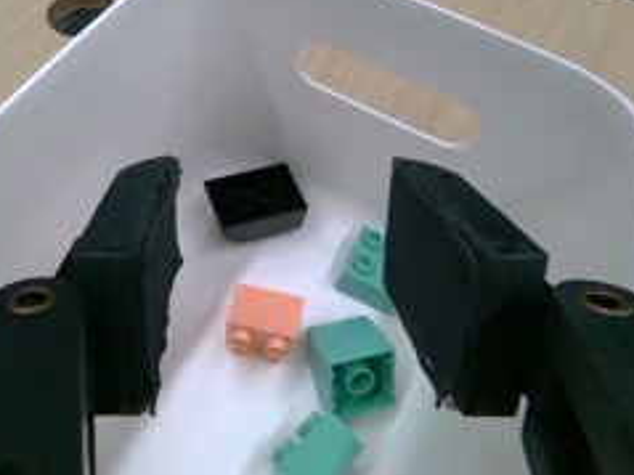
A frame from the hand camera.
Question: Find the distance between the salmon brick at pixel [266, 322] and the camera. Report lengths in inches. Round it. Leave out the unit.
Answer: 10

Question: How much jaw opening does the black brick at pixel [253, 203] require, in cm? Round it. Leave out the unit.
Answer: 5

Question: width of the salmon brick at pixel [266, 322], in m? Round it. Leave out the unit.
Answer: 0.03

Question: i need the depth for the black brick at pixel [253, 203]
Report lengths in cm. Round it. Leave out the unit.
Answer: 30

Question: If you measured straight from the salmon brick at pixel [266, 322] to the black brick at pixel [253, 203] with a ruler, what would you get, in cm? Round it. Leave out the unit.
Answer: 7

